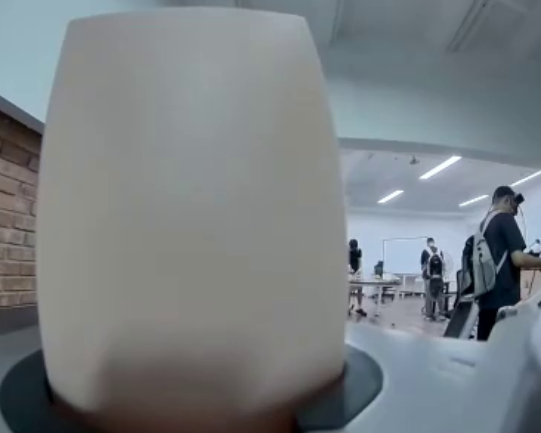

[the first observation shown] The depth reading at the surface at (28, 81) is 0.342 metres.
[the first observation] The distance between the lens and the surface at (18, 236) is 0.457 metres.
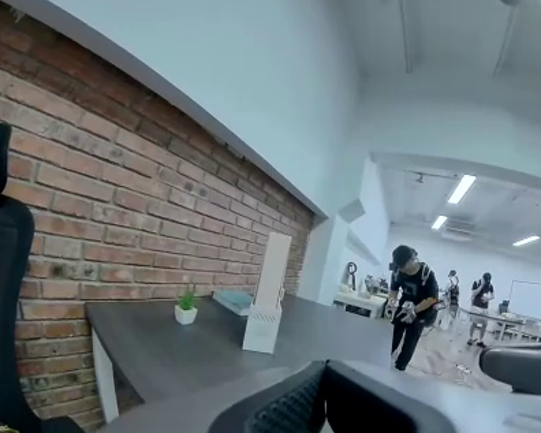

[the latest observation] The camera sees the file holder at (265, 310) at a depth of 0.504 metres.
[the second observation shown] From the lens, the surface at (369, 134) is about 1.803 metres away.
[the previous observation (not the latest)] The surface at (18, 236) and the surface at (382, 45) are 3.428 metres apart.
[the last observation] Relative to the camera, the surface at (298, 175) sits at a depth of 1.226 metres.
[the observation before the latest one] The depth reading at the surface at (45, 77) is 0.397 metres.
